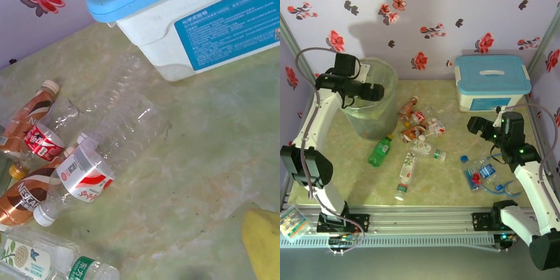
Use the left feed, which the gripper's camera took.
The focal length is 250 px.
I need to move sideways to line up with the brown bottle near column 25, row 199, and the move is 133 mm to the left.
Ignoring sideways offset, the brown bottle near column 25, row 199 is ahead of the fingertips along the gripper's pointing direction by 214 mm.
